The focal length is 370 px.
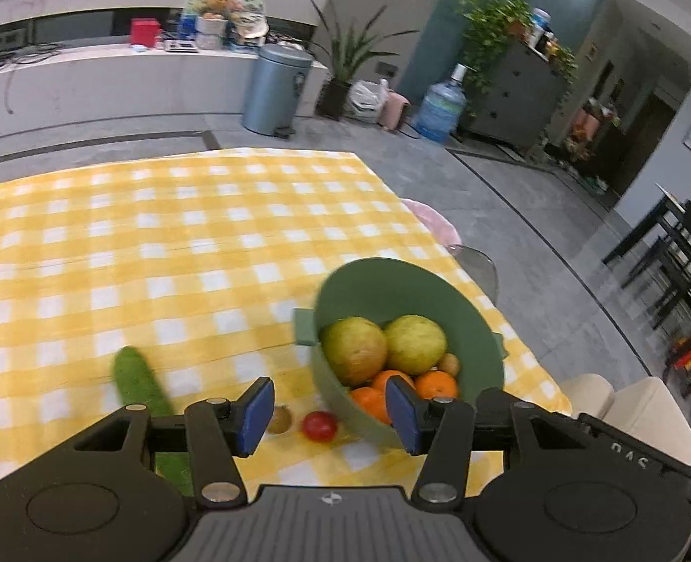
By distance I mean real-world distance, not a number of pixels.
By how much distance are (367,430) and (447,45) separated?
2.697 metres

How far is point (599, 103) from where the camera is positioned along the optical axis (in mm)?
3730

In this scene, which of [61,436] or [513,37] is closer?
[61,436]

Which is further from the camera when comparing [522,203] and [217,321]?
[522,203]

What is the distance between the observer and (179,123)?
1422 mm

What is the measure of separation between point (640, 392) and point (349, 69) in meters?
1.991

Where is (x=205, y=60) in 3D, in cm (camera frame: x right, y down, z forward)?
(-59.7, -97.3, 132.8)

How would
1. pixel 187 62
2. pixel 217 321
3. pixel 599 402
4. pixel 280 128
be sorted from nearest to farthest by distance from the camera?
pixel 217 321
pixel 599 402
pixel 187 62
pixel 280 128

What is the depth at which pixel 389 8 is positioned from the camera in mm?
1784

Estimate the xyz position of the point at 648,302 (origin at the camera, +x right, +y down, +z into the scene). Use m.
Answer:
(2.385, 0.132, 2.183)

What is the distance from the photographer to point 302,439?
29.4cm

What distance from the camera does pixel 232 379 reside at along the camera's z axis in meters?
0.310

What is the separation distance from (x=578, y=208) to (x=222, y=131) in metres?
3.108

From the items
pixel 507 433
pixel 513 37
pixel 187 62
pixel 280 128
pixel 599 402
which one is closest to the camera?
pixel 507 433

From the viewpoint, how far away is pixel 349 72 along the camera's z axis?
1.842 metres

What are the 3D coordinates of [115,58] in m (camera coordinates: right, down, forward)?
(-0.919, -0.923, 1.090)

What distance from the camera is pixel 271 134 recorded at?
1.581 metres

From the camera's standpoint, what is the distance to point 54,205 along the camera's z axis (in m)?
0.360

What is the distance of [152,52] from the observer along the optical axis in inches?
47.06

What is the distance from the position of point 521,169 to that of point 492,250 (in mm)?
1782

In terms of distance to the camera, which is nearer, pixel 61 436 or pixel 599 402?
pixel 61 436

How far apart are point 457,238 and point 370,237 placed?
54.7 cm

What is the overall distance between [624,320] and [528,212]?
925mm
